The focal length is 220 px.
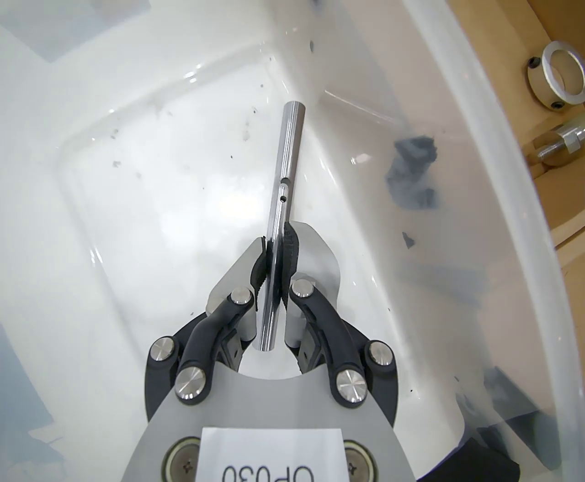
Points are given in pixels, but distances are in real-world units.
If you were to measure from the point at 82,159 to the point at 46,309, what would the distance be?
0.365 ft

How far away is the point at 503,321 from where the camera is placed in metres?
0.067

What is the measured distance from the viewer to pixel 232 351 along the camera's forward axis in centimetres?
7.8

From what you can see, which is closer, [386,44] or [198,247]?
[386,44]

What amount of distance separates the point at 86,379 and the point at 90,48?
24.0 cm

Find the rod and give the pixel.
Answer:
[288,155]

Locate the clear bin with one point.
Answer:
[502,137]

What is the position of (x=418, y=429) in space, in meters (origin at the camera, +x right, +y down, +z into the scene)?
(0.101, 0.137, 0.146)

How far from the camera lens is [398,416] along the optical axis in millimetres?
146

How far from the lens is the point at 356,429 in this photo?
51 mm

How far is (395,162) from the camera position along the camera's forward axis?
8.7cm

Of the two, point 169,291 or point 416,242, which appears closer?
point 416,242

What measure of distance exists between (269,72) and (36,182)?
18.1cm

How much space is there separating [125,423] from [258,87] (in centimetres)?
25.4

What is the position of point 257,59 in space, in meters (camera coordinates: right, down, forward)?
(-0.013, -0.119, 0.143)

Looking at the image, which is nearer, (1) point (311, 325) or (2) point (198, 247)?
(1) point (311, 325)

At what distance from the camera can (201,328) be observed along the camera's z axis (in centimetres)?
7.2

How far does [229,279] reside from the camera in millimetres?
96

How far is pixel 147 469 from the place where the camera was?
0.044 metres
